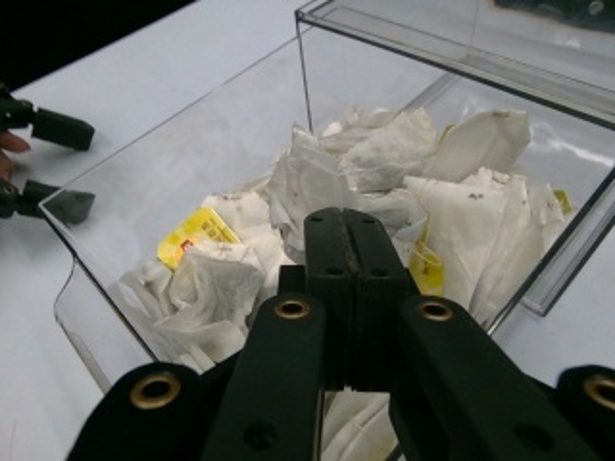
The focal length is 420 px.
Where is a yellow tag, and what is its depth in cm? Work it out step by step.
Pixel: (204, 225)
Edges: (158, 251), (223, 223)
Size in pixels = sqrt((223 - 158)^2 + (251 - 223)^2) = 71 px
Real size ≈ 3.1 cm
Depth = focal length * real size / size in pixels = 420 * 3.1 / 71 = 18.3 cm
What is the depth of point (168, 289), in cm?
16.9
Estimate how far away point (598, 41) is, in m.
0.27
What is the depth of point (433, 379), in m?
0.06
